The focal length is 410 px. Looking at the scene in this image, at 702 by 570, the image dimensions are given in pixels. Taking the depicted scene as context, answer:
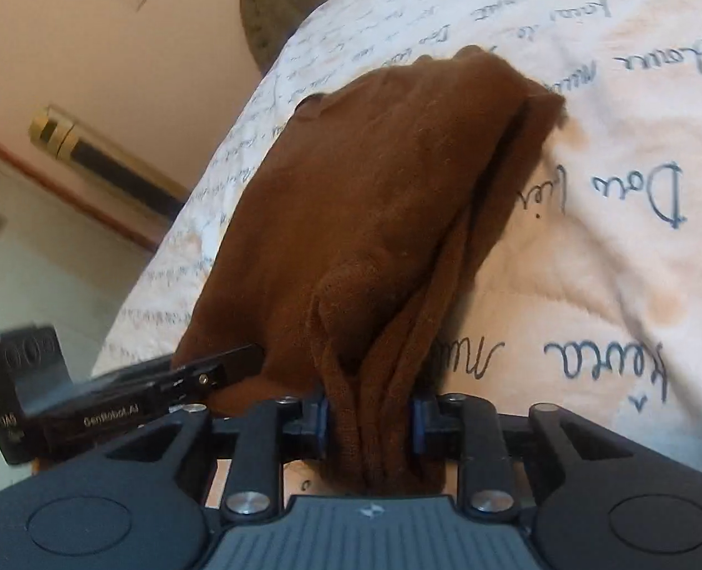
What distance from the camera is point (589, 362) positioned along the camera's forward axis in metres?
0.100

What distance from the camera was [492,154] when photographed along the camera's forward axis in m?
0.142

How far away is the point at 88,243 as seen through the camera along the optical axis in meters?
1.144

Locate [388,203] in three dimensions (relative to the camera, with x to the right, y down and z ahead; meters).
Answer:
(0.012, -0.027, 0.135)

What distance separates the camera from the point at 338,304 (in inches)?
4.79

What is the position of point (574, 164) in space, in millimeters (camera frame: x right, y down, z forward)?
(80, -44, 129)

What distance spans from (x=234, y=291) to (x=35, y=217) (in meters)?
1.230

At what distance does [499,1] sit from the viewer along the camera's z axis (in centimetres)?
24.2

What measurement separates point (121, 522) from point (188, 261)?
477mm

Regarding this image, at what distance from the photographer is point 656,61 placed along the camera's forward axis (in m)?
0.115

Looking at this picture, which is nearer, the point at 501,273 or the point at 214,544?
the point at 214,544

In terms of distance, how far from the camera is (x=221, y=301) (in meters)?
0.233

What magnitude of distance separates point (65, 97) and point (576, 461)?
1435 mm

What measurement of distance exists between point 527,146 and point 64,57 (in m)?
1.370

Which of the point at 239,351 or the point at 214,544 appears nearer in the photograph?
the point at 214,544

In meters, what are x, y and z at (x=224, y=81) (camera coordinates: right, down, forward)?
(-0.373, -0.589, 1.061)

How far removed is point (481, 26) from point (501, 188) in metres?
0.182

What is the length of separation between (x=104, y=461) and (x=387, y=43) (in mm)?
418

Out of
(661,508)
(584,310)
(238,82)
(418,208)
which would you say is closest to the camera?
(661,508)

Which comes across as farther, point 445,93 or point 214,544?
point 445,93

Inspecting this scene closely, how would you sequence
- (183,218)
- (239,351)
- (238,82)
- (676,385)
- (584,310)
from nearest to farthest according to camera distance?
1. (676,385)
2. (584,310)
3. (239,351)
4. (183,218)
5. (238,82)

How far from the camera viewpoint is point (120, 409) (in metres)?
0.170

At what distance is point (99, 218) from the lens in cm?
122.9
